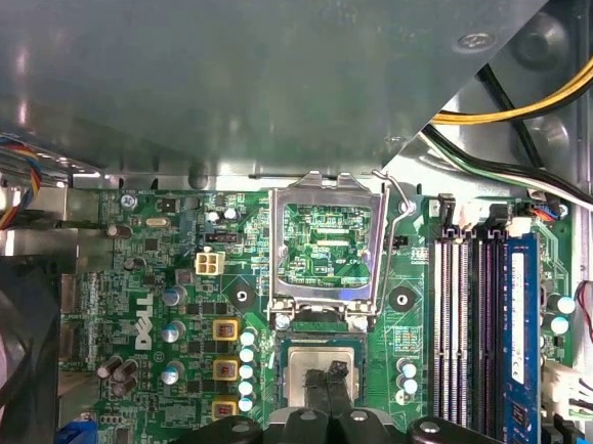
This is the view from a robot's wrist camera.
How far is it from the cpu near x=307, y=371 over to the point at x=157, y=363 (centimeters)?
Estimated: 7.2 cm.
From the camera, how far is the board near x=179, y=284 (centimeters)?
Roughly 19.2 cm.
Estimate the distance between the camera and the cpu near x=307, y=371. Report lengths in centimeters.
I'd say 17.9 cm.
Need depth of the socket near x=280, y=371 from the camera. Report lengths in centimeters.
It's roughly 18.5 cm from the lens.
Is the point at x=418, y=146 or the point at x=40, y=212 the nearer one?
Should be the point at x=40, y=212.
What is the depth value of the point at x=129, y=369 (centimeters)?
It's about 18.7 cm away.
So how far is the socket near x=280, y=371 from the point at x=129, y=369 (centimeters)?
Approximately 7.0 cm.
